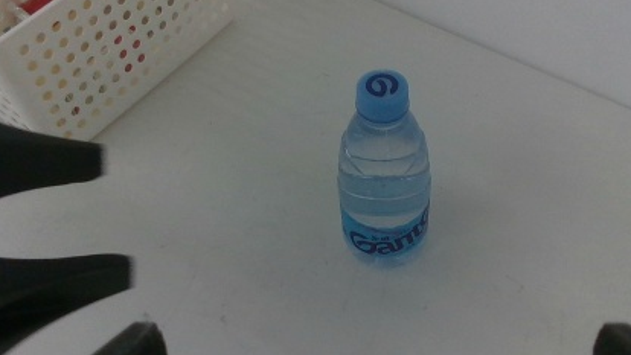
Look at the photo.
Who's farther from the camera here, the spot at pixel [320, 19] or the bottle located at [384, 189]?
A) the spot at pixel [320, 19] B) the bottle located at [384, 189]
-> A
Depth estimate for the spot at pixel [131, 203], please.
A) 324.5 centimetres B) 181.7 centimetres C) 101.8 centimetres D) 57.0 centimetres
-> D
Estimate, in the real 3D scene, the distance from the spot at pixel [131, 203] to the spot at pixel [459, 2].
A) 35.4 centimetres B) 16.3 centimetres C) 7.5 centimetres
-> A
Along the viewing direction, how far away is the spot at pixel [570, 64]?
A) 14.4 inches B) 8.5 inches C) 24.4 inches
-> C
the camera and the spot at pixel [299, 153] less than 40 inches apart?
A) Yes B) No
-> A
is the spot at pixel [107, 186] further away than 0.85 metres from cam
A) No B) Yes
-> A
